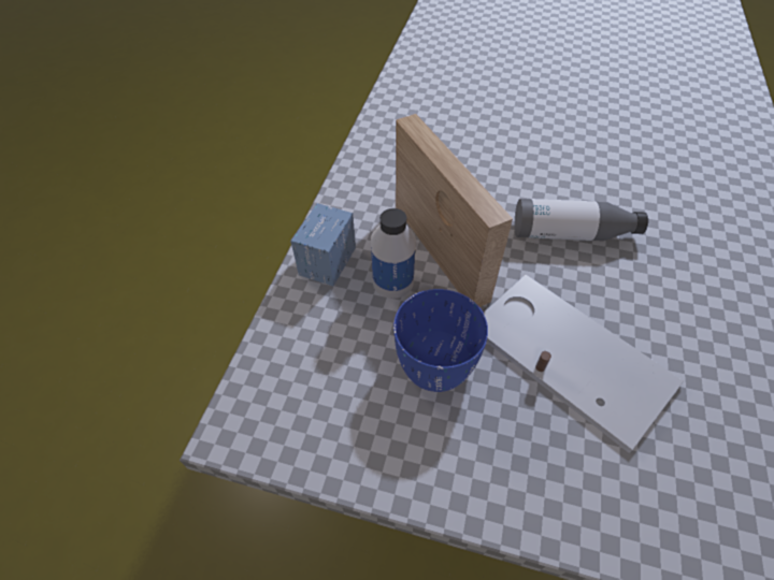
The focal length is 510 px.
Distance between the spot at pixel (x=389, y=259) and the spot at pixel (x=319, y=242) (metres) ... 0.091
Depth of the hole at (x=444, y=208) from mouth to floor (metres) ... 0.004
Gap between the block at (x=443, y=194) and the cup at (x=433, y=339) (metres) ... 0.038
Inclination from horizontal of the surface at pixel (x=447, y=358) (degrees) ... 0
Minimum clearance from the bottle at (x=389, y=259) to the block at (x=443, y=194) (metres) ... 0.039
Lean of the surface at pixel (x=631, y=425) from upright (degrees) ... 90
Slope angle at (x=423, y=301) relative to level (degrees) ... 88
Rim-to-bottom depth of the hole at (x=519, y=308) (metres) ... 0.005
